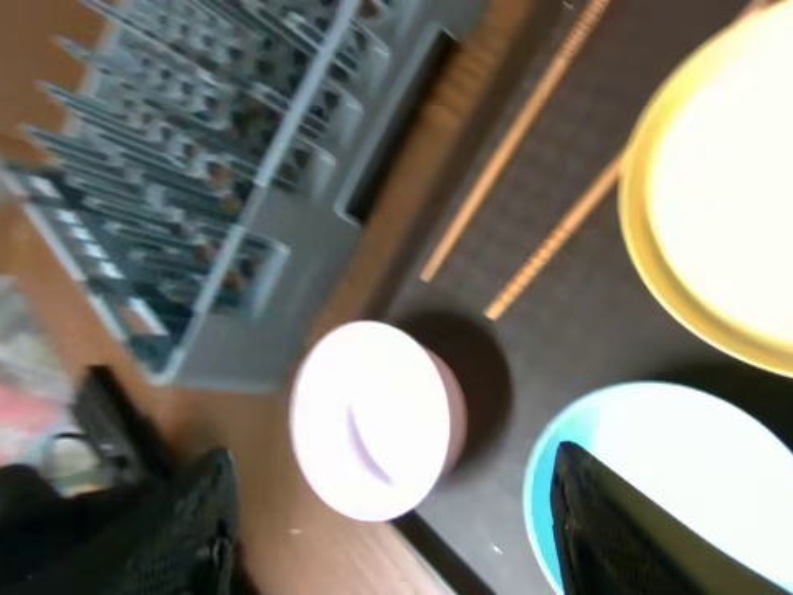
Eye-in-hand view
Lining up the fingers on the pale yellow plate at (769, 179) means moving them one hundred ninety millimetres to the right and fourteen millimetres up.
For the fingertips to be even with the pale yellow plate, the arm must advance one hundred ninety-three millimetres.
